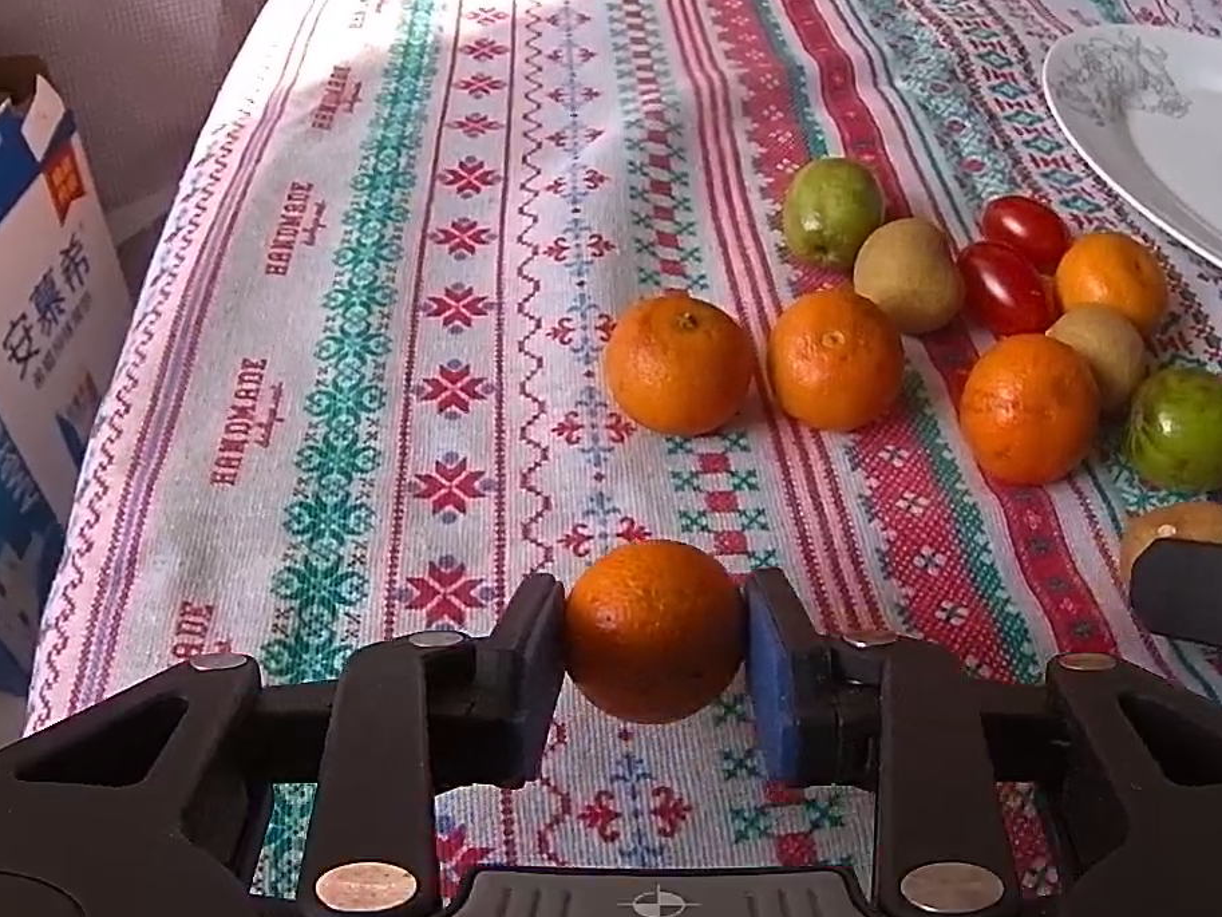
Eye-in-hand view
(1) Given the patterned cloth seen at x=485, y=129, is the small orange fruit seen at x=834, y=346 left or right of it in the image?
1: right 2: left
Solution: 1
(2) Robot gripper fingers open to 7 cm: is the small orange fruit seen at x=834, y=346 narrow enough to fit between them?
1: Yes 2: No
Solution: 1
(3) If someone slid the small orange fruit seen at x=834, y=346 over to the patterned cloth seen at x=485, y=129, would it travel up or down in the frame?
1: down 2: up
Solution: 2
